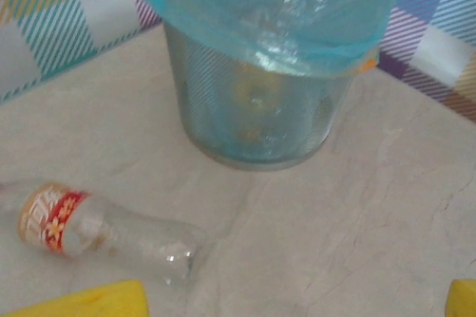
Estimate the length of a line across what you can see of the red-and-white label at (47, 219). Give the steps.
Physical size ≈ 6.0 cm
Opposite edges: (36, 246), (62, 185)
Size in pixels = √((62 - 36)² + (246 - 185)²) = 66 px
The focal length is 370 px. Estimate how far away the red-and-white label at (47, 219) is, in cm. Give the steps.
Depth = focal length · physical size / size in pixels = 370 · 6.0 / 66 = 33.6 cm
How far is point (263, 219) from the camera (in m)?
0.43
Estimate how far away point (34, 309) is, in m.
0.07
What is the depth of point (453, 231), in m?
0.47
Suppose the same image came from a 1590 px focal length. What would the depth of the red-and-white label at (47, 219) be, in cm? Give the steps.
Depth = focal length · physical size / size in pixels = 1590 · 6.0 / 66 = 144.5 cm
